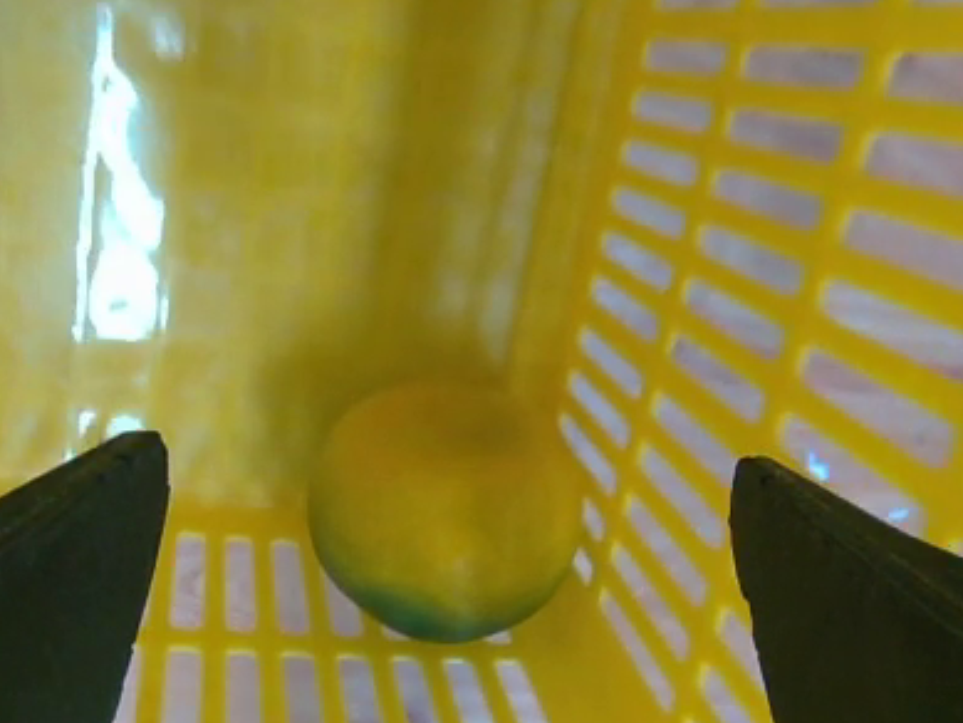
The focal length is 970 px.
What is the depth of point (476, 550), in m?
0.246
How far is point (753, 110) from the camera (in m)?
0.222
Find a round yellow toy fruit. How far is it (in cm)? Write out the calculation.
Pixel: (441, 503)
Endpoints: (310, 513), (573, 513)
Span in pixels = 573 − 310 = 263 px
True span ≈ 7.1 cm
Depth = focal length × true span ÷ span in pixels = 970 × 7.1 ÷ 263 = 26.2 cm
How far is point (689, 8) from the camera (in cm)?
25.0
